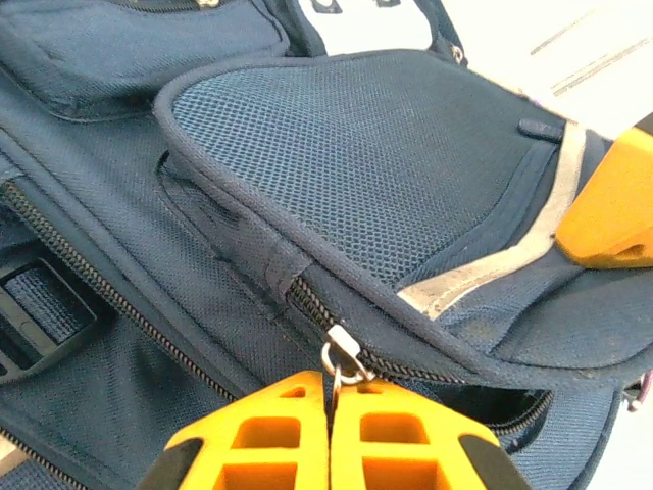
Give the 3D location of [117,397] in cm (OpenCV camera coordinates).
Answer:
(-7.9, 5.9, 15.2)

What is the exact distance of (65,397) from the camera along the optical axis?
148 millimetres

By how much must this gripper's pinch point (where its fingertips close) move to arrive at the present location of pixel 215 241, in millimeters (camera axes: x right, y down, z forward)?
(-29, -35, 9)

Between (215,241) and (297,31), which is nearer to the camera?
(215,241)

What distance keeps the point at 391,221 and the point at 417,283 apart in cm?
1.9

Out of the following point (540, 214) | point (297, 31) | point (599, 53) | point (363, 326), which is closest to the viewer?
point (363, 326)

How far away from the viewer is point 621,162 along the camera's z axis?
0.092m

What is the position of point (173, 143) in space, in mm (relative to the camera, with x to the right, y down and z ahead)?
(-35, -24, 94)

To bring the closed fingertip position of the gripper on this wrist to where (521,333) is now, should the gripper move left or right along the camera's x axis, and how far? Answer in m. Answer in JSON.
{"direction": "right", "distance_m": 0.044}

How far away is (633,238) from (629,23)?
62.6cm

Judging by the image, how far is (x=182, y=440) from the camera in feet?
0.208

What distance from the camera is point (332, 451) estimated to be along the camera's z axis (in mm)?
60

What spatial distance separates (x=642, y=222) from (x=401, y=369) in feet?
0.221

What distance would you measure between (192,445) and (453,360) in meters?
0.050

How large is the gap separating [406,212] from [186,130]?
0.197ft

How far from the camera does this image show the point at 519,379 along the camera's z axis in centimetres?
8.1

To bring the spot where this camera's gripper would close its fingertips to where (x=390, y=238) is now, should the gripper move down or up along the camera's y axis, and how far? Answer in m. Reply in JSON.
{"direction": "up", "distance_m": 0.036}

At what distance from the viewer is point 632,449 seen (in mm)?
395

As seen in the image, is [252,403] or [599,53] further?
[599,53]

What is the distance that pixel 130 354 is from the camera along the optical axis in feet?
0.506

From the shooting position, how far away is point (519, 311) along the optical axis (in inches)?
3.73

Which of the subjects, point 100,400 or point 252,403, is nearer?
point 252,403

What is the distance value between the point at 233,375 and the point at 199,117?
66 mm

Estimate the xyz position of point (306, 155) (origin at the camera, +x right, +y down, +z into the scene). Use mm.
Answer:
(-4, -24, 107)

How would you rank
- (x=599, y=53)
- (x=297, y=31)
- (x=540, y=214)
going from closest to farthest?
(x=540, y=214)
(x=297, y=31)
(x=599, y=53)

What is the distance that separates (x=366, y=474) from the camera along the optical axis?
0.191ft

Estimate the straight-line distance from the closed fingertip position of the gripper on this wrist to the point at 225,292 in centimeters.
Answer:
3.7
